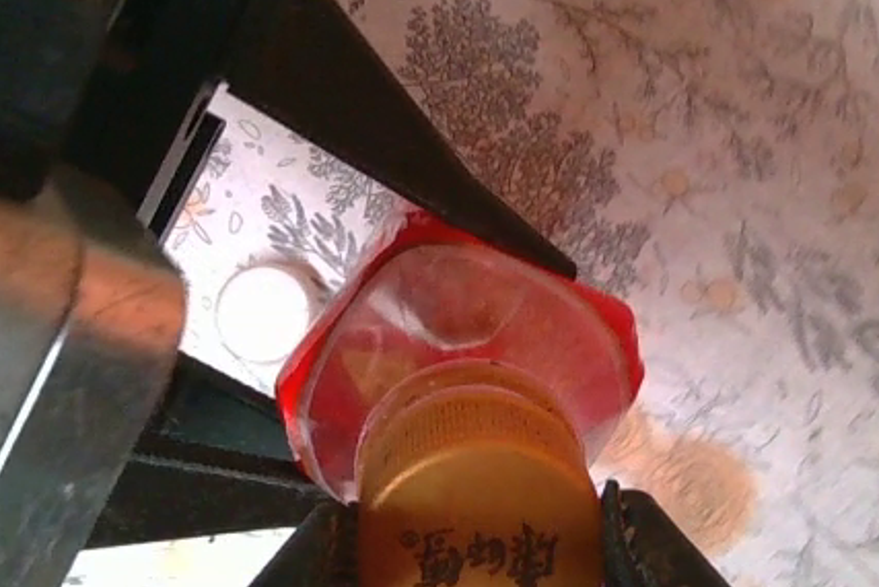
Using pixel coordinates with the origin at the top-left corner, does the white cap at (x=266, y=309) have a larger x value than the orange cap at (x=478, y=561)?
No.
If a visual-servo error is the orange cap at (x=478, y=561)'s pixel position minus the white cap at (x=266, y=309)'s, does the x part of that error point right or left?
Right.
In OpenGL-style texture coordinates with v = 0 at the bottom of the image, which has the greater v, the orange cap at (x=478, y=561) or the white cap at (x=266, y=309)?
The white cap.
If the arm drove the camera straight at either of the white cap at (x=266, y=309) or the orange cap at (x=478, y=561) at the same speed, which would leave less time to stop before impact?
The orange cap.
